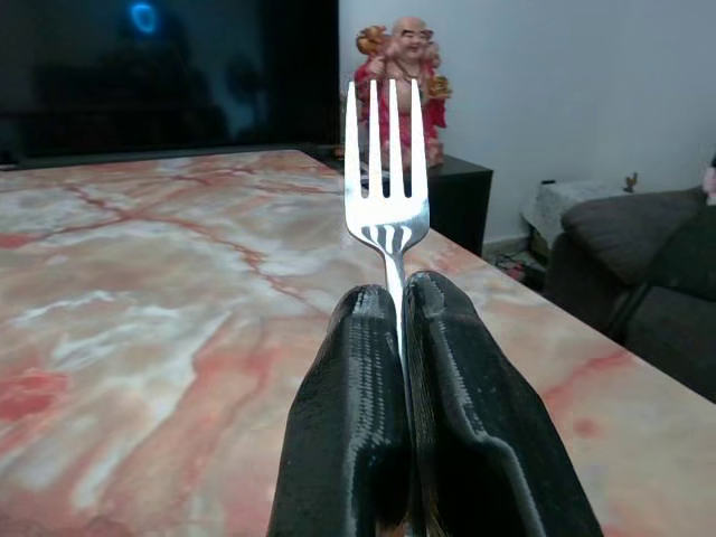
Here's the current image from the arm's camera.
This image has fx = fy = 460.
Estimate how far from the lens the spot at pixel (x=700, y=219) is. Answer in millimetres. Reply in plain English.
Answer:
From the lens, the spot at pixel (x=700, y=219) is about 807mm away.
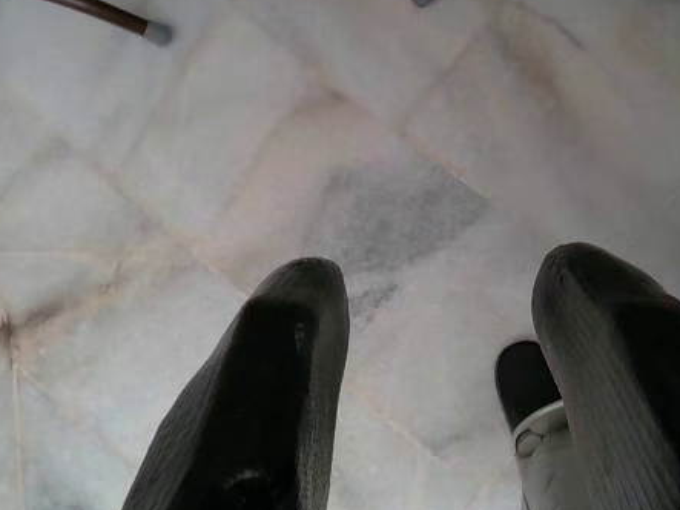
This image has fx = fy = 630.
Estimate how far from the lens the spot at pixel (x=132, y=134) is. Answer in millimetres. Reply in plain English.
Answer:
From the lens, the spot at pixel (x=132, y=134) is about 809mm away.
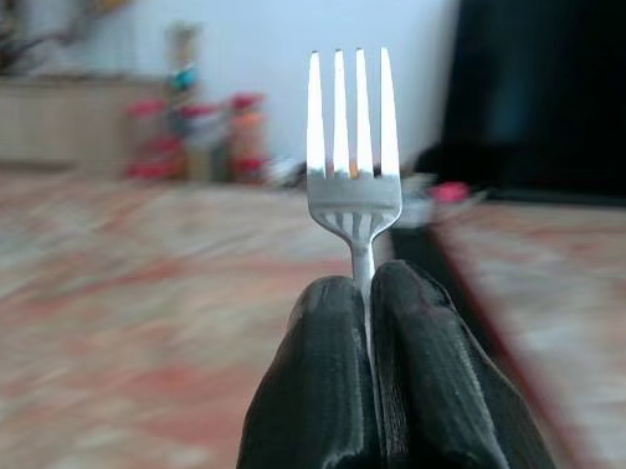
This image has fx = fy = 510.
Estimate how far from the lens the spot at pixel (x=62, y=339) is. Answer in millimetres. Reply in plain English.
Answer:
From the lens, the spot at pixel (x=62, y=339) is about 411mm away.
